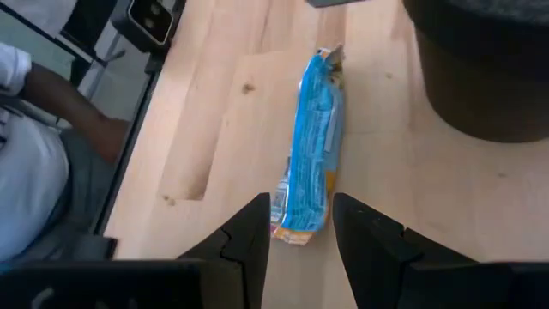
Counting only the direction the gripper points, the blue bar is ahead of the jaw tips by 6 centimeters.
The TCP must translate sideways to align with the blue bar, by 1 centimeter right.
